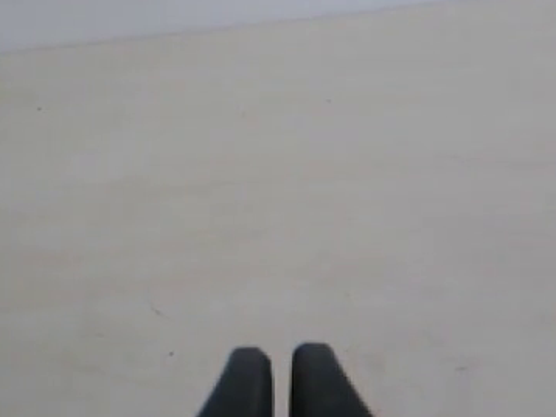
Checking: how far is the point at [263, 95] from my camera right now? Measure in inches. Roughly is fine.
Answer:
Roughly 22 in
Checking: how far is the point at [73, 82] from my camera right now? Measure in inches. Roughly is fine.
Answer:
Roughly 25 in
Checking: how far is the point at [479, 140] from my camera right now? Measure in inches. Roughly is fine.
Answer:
Roughly 19 in
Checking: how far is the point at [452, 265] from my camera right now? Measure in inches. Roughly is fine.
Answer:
Roughly 15 in
